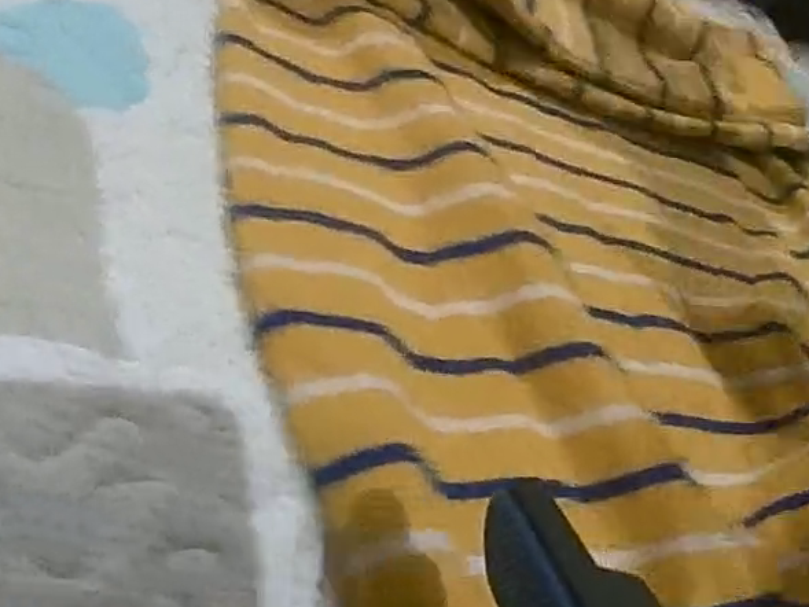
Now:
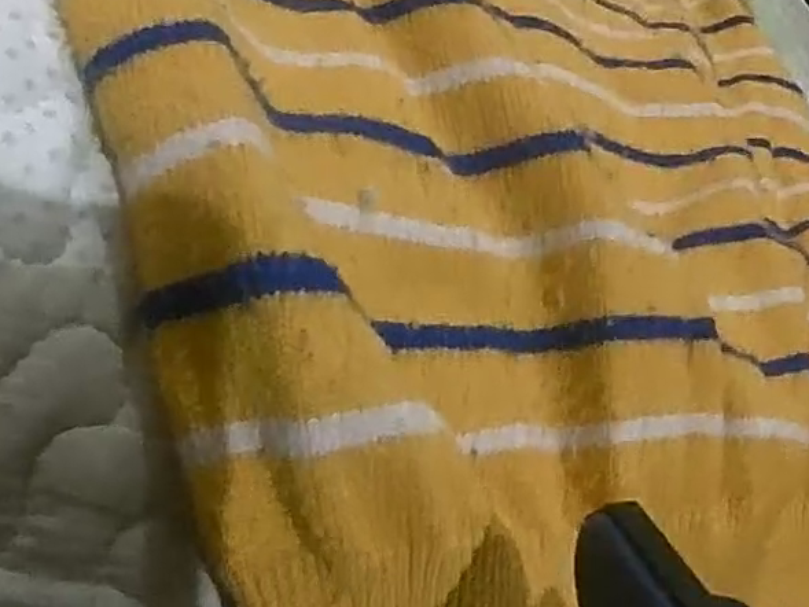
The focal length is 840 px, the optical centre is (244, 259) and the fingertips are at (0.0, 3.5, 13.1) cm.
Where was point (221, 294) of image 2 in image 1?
out of view
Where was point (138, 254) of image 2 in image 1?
out of view
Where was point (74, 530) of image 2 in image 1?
out of view
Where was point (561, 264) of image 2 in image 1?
[660, 569]
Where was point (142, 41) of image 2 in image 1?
[352, 465]
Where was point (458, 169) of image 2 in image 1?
[586, 499]
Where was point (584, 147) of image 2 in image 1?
[682, 475]
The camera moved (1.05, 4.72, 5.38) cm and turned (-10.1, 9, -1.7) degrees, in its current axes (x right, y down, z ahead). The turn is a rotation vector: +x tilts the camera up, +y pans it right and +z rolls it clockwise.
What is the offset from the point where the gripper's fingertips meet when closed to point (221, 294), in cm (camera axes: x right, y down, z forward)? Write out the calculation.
Same point in image 1: out of view, so can't triangulate
Depth by eye ~ 11.7 cm
Right of the camera = (x - centre x) * depth / focal length = (221 - 244) * 11.7 / 840 = -0.3 cm
Down from the camera = (y - centre y) * depth / focal length = (294 - 259) * 11.7 / 840 = 0.5 cm
From the fingertips = (right, down, depth) - fingertips = (-0.3, 0.5, 11.7) - (0.0, 3.5, 13.1) = (-0.3, -3.0, -1.4) cm
Between the fingers? no
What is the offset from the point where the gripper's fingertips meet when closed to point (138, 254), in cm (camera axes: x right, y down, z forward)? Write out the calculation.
Same point in image 1: out of view, so can't triangulate
Depth by eye ~ 12.5 cm
Right of the camera = (x - centre x) * depth / focal length = (138 - 244) * 12.5 / 840 = -1.6 cm
Down from the camera = (y - centre y) * depth / focal length = (254 - 259) * 12.5 / 840 = -0.1 cm
From the fingertips = (right, down, depth) - fingertips = (-1.6, -0.1, 12.5) - (0.0, 3.5, 13.1) = (-1.6, -3.6, -0.6) cm
Between the fingers? no
